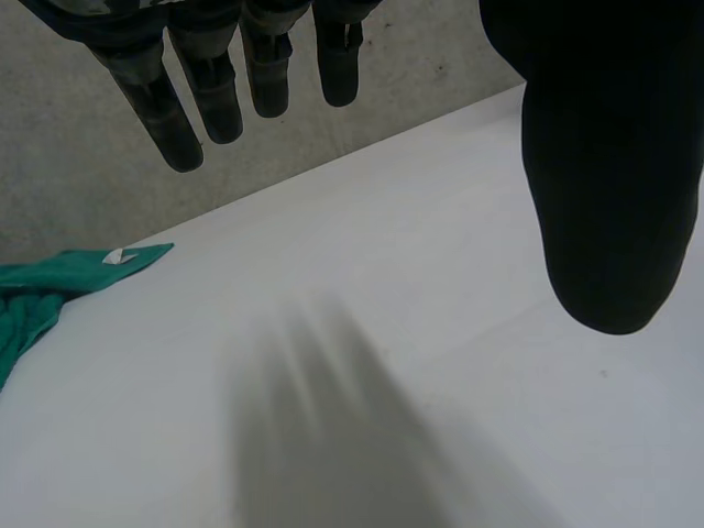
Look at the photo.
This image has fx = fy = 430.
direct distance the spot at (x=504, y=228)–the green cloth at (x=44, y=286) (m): 0.491
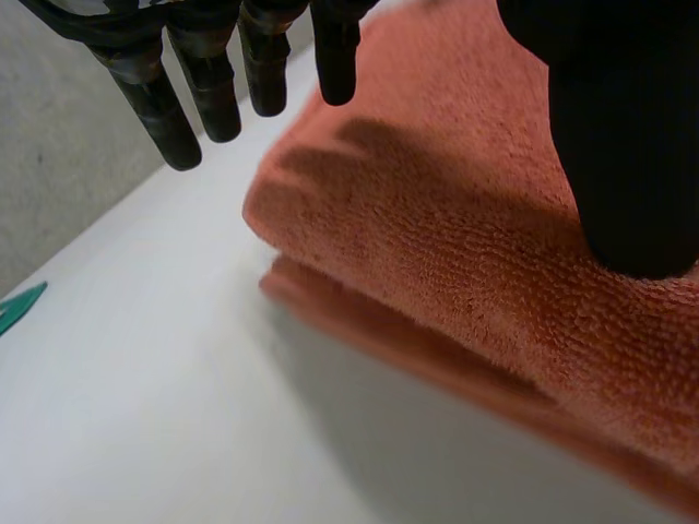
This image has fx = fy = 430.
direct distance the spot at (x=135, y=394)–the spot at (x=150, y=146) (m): 0.482
